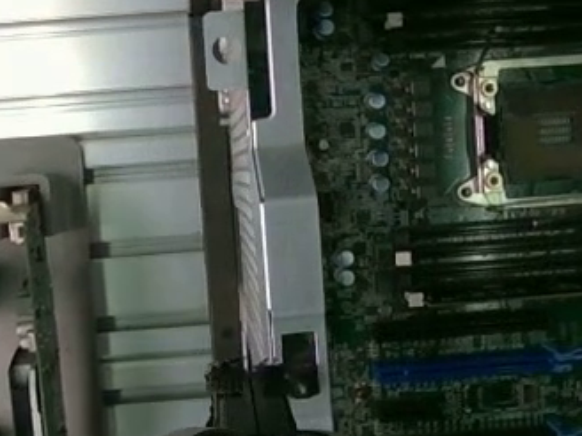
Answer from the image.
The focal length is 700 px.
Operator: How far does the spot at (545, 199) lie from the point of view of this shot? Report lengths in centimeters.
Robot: approx. 37.2 cm
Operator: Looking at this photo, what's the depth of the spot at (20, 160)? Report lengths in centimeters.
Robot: approx. 35.2 cm
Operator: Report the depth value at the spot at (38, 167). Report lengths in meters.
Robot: approx. 0.353 m
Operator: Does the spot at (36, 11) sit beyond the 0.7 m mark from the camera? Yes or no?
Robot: no
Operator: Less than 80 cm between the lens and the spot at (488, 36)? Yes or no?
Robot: yes
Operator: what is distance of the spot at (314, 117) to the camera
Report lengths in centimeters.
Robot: approx. 35.4 cm
